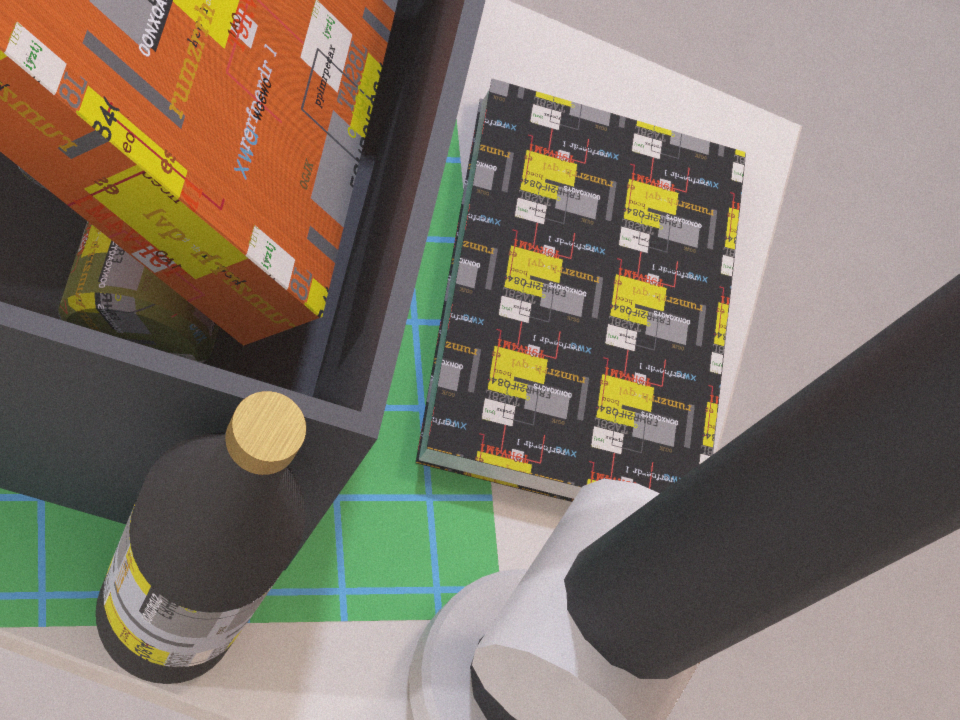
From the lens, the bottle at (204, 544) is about 86.8 centimetres away.
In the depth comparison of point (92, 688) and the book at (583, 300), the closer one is the book at (583, 300).
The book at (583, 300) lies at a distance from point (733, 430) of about 99.8 centimetres.
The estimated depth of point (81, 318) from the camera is 105.8 centimetres.
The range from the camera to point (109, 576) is 99.9 centimetres.
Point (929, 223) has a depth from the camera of 232.5 centimetres.
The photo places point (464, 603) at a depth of 108.1 centimetres.
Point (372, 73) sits 106.3 centimetres from the camera.
